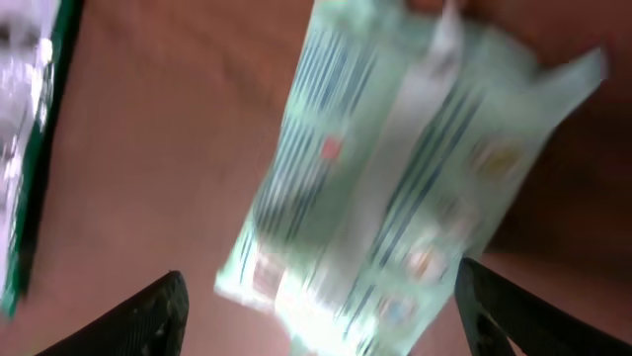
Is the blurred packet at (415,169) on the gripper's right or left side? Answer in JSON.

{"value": "right"}

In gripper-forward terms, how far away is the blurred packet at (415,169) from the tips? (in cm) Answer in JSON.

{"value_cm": 2.7}

